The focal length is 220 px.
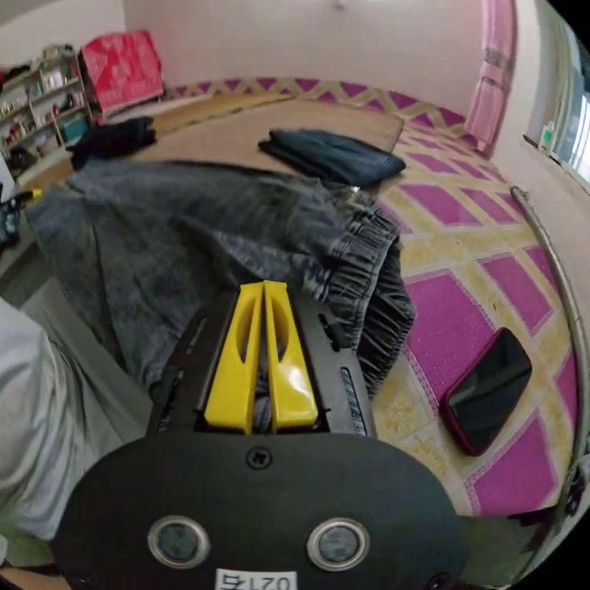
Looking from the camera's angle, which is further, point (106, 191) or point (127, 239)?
point (106, 191)

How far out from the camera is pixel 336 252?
32.4cm

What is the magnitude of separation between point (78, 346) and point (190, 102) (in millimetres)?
2410

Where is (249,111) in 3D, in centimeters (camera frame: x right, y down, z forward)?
(-25.5, -115.9, 110.9)

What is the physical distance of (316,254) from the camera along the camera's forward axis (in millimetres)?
326

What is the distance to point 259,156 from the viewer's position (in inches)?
24.11

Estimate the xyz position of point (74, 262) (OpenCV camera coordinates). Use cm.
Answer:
(-48.3, -6.7, 33.8)

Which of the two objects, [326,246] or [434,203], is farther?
[434,203]

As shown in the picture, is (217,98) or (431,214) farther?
(217,98)

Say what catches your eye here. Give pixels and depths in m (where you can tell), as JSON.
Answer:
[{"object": "phone", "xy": [489, 390]}, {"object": "jeans", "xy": [200, 231]}, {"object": "pink-patterned mat", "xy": [469, 255]}, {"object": "folded dark garment", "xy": [331, 154], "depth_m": 0.532}]

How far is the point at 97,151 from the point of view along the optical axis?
0.58m

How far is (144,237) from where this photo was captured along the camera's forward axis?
34.9 centimetres

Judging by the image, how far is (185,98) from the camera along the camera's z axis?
6.184 ft

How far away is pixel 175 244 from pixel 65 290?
297 millimetres

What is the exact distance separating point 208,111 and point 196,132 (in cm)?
58.3

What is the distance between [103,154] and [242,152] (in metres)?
0.64

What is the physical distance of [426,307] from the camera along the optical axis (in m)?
0.33

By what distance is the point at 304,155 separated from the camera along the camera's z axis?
1.808ft
